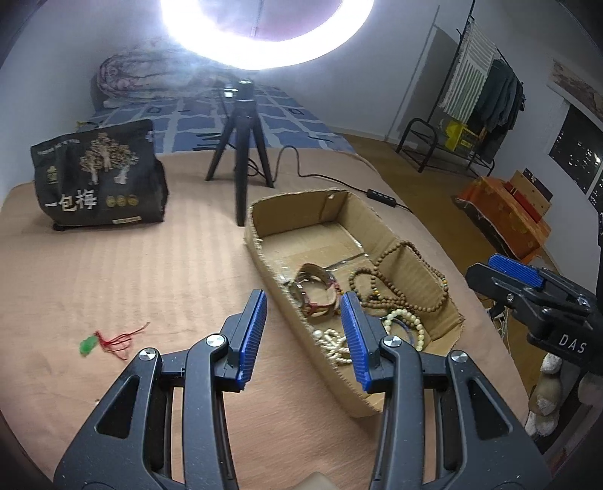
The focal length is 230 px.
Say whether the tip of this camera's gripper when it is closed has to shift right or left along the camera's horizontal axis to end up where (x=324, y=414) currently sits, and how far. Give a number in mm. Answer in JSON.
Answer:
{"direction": "right", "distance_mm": 22}

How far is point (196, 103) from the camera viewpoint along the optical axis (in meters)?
0.75

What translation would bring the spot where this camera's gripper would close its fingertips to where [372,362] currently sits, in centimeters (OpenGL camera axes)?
(2.3, -0.6, 6.4)

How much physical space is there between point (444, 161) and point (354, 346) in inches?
106.09

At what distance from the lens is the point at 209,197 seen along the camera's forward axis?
0.36 metres

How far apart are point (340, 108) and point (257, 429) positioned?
1916 mm

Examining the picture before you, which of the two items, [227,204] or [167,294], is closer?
[167,294]

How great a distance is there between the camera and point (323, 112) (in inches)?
63.07

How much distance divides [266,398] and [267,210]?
0.21 metres

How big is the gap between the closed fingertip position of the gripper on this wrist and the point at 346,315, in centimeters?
3.6

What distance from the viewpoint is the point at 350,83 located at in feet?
4.78

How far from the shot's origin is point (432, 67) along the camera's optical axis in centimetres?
143.9

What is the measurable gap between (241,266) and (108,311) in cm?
17.9

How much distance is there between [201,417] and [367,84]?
2.00m

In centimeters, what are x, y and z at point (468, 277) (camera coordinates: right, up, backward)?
(11.3, -2.7, -12.6)

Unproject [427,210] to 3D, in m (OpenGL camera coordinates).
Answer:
(0.748, 0.159, -1.230)

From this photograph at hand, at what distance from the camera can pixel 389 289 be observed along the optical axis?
0.987 feet

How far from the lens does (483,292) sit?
0.379ft

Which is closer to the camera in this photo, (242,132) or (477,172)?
(242,132)

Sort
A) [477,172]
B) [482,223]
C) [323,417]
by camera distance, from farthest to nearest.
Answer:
[477,172], [482,223], [323,417]

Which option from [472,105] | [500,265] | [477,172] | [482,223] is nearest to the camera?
[500,265]

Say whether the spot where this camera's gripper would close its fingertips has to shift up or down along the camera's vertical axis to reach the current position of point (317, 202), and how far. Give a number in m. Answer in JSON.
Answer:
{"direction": "up", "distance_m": 0.085}

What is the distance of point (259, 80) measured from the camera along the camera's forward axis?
1242 millimetres

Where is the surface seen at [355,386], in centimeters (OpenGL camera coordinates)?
(5.5, -15.2, -19.8)

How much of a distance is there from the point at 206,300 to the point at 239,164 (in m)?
0.18

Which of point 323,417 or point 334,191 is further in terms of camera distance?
point 334,191

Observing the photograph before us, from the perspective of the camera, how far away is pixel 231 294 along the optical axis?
0.25 metres
